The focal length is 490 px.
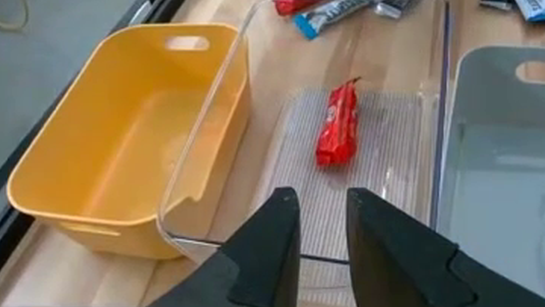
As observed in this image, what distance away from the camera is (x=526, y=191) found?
1.163 feet

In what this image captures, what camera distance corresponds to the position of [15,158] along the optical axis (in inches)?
71.67

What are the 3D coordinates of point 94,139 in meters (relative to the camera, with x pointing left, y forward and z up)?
(0.158, 0.436, 0.013)

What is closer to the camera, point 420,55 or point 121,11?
point 420,55

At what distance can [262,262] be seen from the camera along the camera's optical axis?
72 mm

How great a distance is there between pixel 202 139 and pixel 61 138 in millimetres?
127

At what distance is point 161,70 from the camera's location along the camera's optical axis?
483mm

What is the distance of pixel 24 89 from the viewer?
6.809ft

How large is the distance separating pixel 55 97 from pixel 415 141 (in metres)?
1.91

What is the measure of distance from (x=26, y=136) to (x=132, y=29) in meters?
1.65

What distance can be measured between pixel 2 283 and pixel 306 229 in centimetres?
25.1

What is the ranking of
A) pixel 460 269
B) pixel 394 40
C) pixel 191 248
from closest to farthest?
pixel 460 269 → pixel 191 248 → pixel 394 40

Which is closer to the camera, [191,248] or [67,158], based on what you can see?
[191,248]

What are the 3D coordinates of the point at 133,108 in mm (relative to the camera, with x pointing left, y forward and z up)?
(136, 482, 45)

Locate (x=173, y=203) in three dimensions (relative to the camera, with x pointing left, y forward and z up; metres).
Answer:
(0.062, 0.313, -0.031)

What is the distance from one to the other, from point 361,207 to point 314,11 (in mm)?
466

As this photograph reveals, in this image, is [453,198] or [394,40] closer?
[453,198]

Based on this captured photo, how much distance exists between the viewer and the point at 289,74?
1.598ft

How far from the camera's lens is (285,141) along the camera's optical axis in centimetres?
43.5

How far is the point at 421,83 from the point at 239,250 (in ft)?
1.32

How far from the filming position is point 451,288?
0.211ft

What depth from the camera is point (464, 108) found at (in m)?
0.37

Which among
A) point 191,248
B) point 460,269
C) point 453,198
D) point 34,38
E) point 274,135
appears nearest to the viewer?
point 460,269
